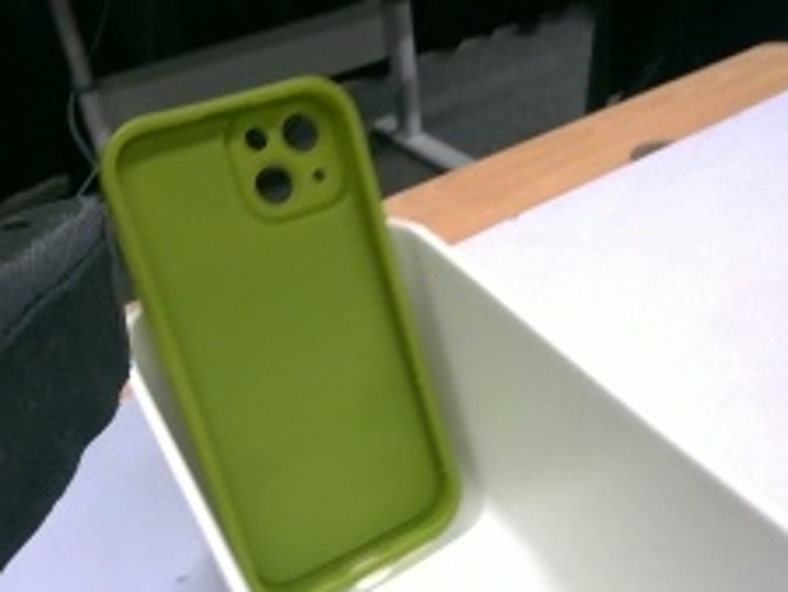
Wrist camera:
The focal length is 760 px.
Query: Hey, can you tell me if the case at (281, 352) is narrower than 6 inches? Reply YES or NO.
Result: YES.
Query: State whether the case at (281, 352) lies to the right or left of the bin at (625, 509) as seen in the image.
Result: Left.
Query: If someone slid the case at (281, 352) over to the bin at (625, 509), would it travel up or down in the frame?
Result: Down.
